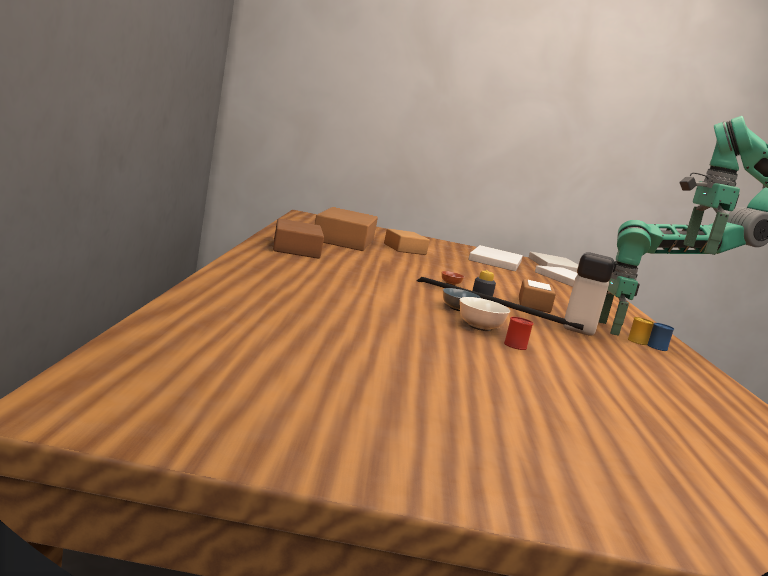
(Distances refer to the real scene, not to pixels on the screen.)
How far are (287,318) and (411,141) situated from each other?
1.954m

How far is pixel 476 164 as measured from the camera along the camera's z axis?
3.154 m

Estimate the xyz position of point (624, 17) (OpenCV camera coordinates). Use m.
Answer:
(1.063, -1.196, 2.995)

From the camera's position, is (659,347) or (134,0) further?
(134,0)

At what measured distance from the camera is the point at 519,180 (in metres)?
3.164

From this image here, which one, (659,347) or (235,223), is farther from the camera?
(235,223)

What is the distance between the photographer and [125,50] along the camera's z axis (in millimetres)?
2023

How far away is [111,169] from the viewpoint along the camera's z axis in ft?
6.869

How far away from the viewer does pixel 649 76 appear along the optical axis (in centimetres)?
304.6

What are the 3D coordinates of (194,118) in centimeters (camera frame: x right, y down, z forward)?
(-78.4, -70.2, 280.5)

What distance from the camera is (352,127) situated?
313.4 centimetres

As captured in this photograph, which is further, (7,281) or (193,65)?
(193,65)

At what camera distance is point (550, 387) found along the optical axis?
4.160 ft

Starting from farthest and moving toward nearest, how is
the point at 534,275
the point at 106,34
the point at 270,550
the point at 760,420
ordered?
the point at 534,275 > the point at 106,34 > the point at 760,420 > the point at 270,550

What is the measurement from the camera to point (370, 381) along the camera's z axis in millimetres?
1112

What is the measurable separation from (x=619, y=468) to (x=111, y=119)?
68.27 inches

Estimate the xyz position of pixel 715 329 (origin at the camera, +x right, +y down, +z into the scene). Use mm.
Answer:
(1610, 202, 3291)

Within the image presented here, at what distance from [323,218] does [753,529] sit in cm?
162.8

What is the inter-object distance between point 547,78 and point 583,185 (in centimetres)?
51.6

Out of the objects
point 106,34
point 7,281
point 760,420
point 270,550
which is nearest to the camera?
point 270,550

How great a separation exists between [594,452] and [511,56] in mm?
2419

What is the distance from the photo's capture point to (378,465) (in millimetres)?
839

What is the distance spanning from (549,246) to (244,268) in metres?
1.912
